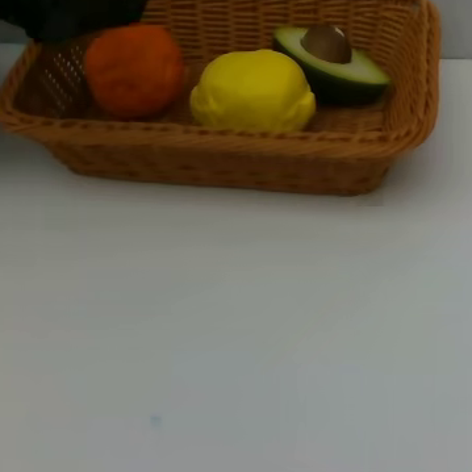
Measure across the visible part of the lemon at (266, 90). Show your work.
Real size ≈ 8.2 cm
Edges: (192, 90), (310, 90)
Size in pixels = 310 - 192 = 118 px
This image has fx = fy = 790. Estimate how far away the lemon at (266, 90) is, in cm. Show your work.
Depth = focal length × real size / size in pixels = 790 × 8.2 / 118 = 54.9 cm
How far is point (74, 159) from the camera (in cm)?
55.3
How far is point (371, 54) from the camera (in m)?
0.630
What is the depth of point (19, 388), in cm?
45.6
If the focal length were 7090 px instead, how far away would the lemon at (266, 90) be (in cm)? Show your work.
Depth = focal length × real size / size in pixels = 7090 × 8.2 / 118 = 492.7 cm
